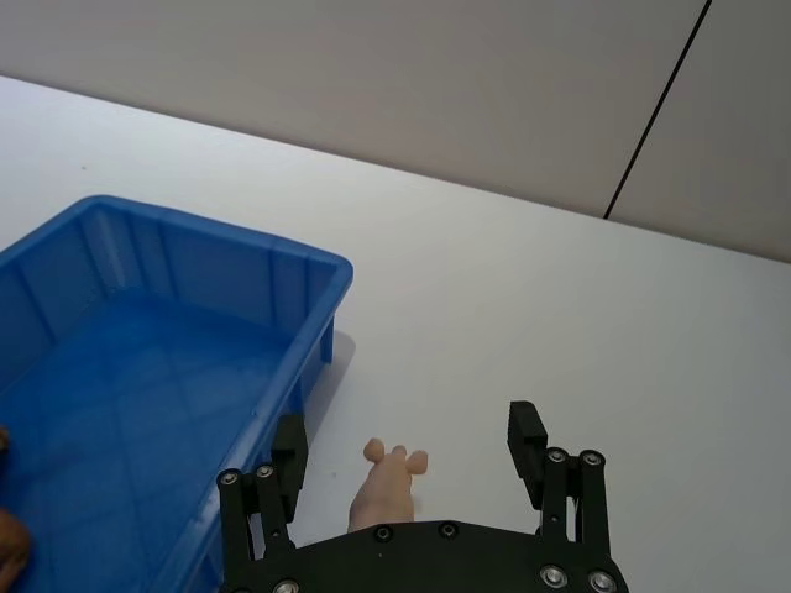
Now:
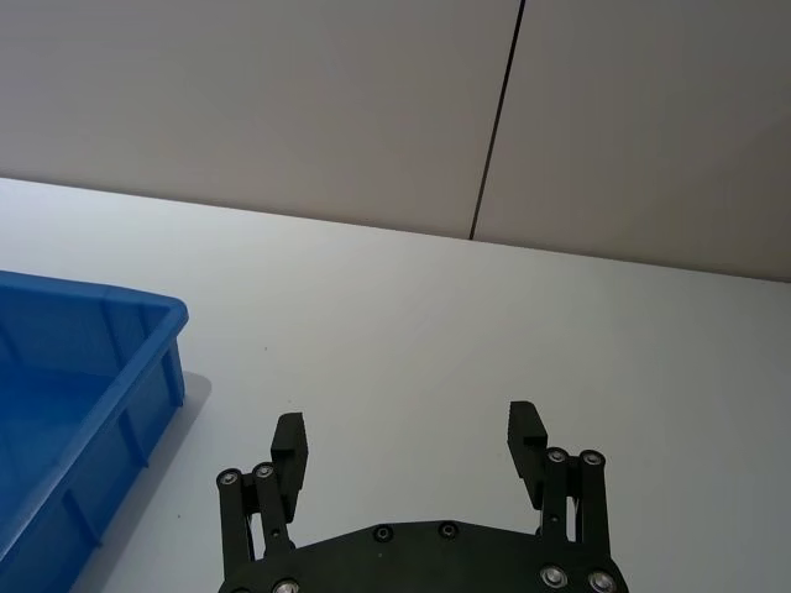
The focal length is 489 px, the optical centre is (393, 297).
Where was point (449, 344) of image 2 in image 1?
[591, 333]
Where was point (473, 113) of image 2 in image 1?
[644, 82]
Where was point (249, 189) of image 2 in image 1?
[380, 143]
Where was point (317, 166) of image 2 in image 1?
[456, 125]
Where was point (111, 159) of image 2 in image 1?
[248, 100]
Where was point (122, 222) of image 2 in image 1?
[257, 166]
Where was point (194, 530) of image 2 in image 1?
[349, 491]
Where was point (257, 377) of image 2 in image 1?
[399, 343]
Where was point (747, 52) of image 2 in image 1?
out of view
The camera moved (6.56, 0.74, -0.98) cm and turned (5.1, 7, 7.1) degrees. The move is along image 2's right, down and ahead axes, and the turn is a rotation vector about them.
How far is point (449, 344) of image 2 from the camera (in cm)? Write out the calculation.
Match in image 1: (591, 333)
Lens distortion: small
Corrected for the turn = (591, 333) rotated by (-5.1, -7, -7.1) degrees = (531, 354)
Shift in x = 531 - 449 = 82 px
Pixels from centre = 531 - 393 = 138 px
Depth = (focal length * move right - pixels from centre * move ahead) / shift = (489 * 6.56 - 138 * (-0.98)) / 82 = (3207.84 - (-135.24)) / 82 = 3343.08 / 82 = 40.8 cm
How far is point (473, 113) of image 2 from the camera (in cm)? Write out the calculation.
Match in image 1: (644, 82)
Lens distortion: small
Corrected for the turn = (644, 82) rotated by (-5.1, -7, -7.1) degrees = (543, 118)
Shift in x = 543 - 473 = 70 px
Pixels from centre = 543 - 393 = 150 px
Depth = (focal length * move right - pixels from centre * move ahead) / shift = (489 * 6.56 - 150 * (-0.98)) / 70 = (3207.84 - (-147)) / 70 = 3354.84 / 70 = 47.9 cm
